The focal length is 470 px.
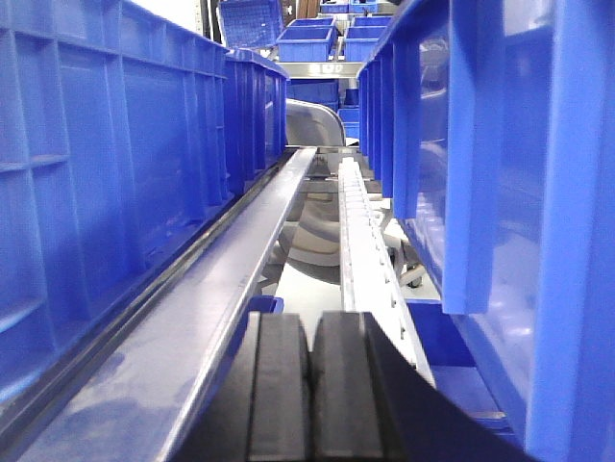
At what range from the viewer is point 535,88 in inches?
6.26

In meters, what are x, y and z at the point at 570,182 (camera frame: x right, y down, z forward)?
(0.069, -0.009, 0.126)

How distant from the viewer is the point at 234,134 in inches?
21.19

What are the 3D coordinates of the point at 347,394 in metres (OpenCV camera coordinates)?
(0.007, 0.030, 0.079)

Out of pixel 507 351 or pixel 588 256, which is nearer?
pixel 588 256

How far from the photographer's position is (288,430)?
7.0 centimetres

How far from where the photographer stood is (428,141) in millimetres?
312

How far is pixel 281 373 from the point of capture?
0.274 ft

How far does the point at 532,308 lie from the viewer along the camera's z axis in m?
0.168

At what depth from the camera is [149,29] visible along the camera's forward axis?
0.298 meters

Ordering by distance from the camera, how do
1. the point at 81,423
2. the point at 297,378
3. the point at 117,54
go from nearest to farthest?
the point at 297,378 → the point at 81,423 → the point at 117,54

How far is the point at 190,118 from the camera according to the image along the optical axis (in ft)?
1.277

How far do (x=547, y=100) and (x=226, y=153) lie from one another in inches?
15.49

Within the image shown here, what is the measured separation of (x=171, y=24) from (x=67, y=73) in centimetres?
12.4

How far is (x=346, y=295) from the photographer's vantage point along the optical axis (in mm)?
363

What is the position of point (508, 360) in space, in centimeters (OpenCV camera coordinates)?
(8.0, 5.7, 18.9)

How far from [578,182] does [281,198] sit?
434 millimetres

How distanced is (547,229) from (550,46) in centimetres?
5.6

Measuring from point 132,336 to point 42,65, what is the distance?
131mm

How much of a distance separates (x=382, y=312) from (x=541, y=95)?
223 mm

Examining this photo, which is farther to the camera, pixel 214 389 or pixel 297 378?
pixel 214 389

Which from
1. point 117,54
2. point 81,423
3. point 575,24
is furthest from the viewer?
point 117,54
